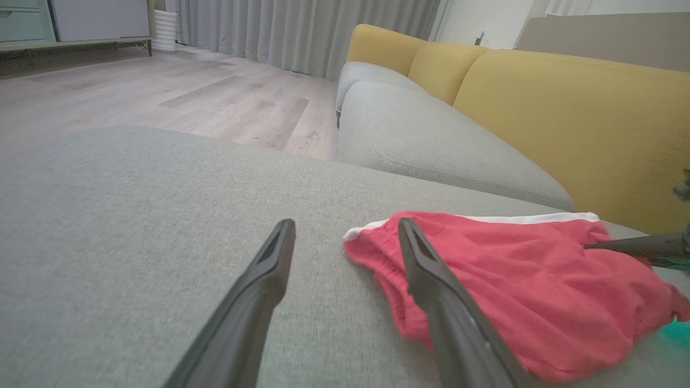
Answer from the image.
what depth is the grey seat located at 430,146 at 62.4 centimeters.
Distance from camera to the garment located at 517,279: does it exceed 12 centimeters? Answer yes or no. Yes.
Say how much deeper the wooden floor located at 161,97 sits than the spot at pixel 98,279. 134.9 centimeters.
Does the spot at pixel 605,53 appear closer to the camera than the grey cushion located at 108,227 in this picture? Answer yes or no. No.
The spot at pixel 611,134 farther than the spot at pixel 57,350 by? 51.5 centimeters.
What's the range from the camera to the spot at pixel 247,20? 306.3 centimeters.
Find the depth of the spot at pixel 289,69. 334.1 centimeters.
Say the depth of the spot at pixel 606,319. 17.1 centimeters.
